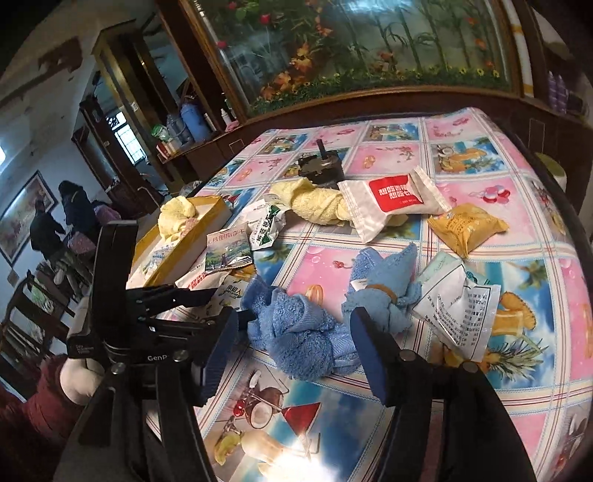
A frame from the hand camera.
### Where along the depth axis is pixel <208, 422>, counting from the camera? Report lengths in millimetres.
about 157 millimetres

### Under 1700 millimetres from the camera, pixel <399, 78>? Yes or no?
yes

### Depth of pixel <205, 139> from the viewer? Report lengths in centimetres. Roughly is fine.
about 151 centimetres

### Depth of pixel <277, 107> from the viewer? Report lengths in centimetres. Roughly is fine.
about 127 centimetres

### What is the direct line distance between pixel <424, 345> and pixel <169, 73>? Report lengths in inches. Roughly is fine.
about 208 inches

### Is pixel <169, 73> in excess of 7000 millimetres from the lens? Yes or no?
no

